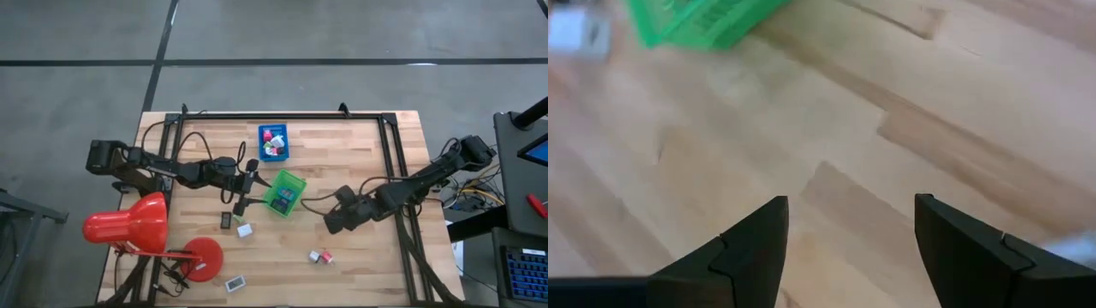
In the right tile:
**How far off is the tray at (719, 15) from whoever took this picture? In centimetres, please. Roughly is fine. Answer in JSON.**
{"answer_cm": 18}

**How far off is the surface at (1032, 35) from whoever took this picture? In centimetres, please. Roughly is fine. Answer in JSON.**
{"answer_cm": 15}

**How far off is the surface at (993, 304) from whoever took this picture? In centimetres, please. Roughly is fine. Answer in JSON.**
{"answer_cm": 6}

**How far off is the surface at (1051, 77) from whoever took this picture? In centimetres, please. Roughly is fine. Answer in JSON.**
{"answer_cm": 15}

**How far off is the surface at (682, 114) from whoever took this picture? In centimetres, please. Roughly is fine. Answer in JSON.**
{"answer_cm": 25}

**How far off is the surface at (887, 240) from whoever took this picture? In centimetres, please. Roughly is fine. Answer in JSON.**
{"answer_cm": 18}

